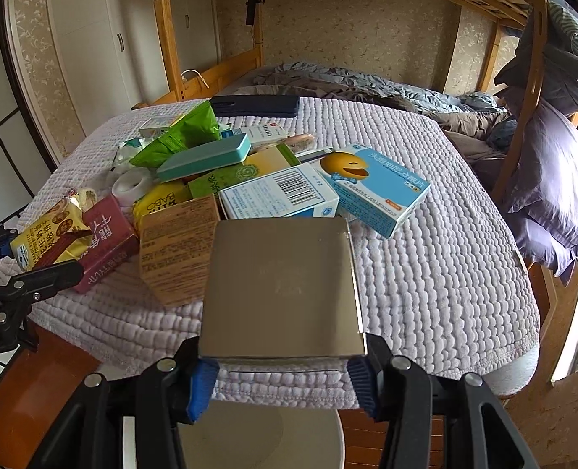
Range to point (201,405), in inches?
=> About 2.6 inches.
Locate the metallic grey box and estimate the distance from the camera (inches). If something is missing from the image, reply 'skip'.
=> (281,286), 3.3 inches
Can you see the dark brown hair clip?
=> No.
